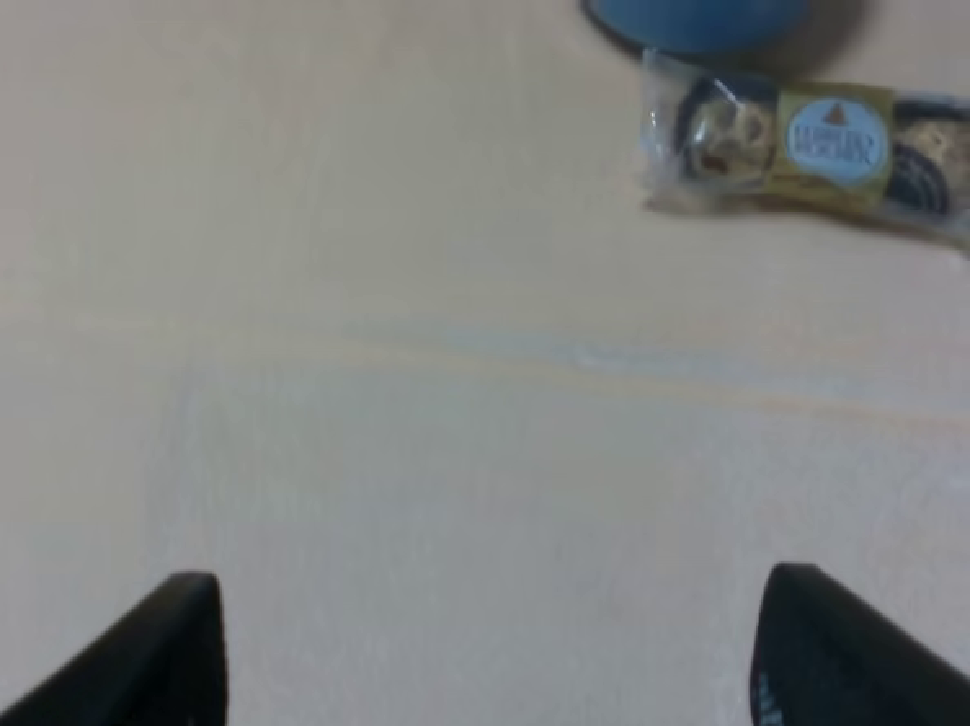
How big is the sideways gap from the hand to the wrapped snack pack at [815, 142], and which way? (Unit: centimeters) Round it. 11 centimeters to the right.
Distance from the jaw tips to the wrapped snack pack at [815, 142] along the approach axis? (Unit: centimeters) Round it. Looks like 21 centimeters.
